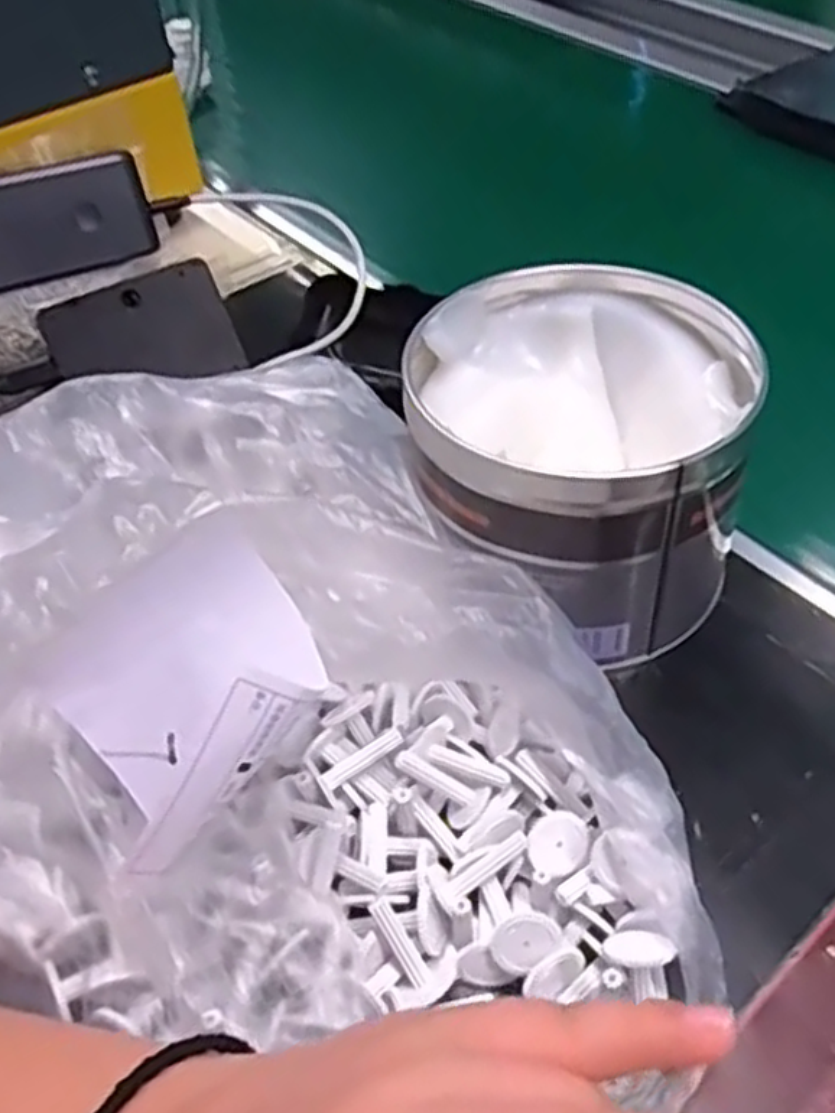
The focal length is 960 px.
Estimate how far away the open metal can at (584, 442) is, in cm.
37.6
